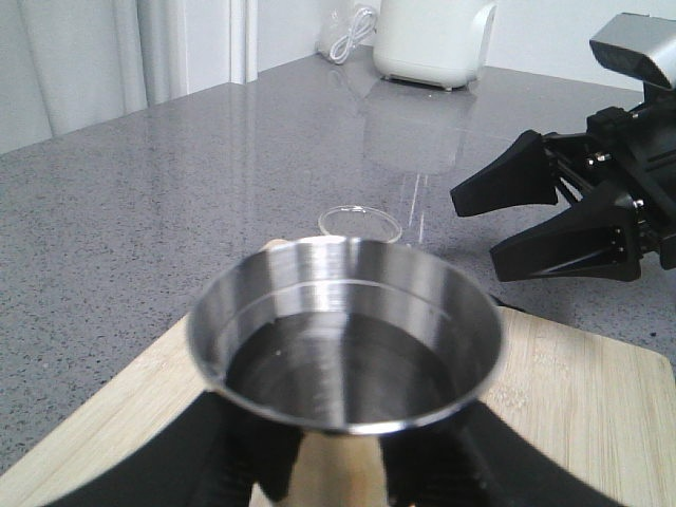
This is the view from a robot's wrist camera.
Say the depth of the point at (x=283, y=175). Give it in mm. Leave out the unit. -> 563
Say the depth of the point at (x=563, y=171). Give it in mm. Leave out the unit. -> 351
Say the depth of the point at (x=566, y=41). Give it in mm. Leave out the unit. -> 1194
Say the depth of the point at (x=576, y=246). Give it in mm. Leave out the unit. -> 291
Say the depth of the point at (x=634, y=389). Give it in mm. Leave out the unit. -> 298
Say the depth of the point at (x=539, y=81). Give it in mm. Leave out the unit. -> 1161
